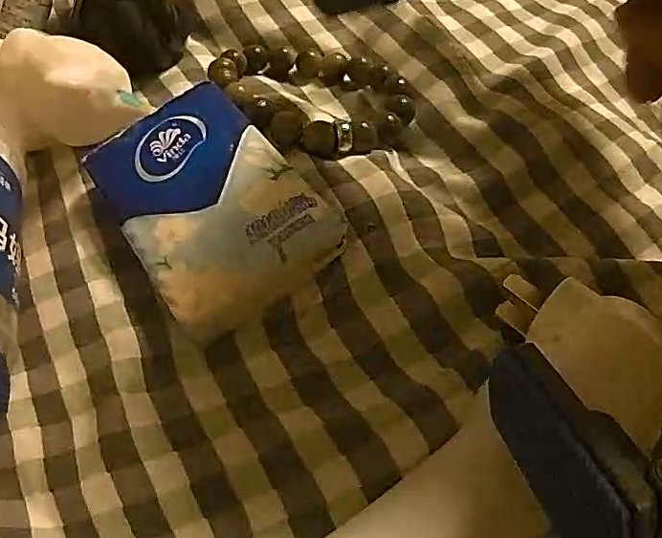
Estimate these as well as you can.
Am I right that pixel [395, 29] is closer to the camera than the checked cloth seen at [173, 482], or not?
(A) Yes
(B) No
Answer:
B
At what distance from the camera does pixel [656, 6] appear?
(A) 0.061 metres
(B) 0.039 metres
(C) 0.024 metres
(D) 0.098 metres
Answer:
D
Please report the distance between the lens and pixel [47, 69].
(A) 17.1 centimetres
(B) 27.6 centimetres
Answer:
A
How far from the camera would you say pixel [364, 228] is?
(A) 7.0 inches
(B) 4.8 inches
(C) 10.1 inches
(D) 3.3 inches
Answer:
A
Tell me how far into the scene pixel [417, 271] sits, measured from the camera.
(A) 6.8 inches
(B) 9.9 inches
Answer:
A
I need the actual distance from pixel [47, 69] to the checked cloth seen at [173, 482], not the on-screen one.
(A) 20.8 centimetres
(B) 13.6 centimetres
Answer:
B
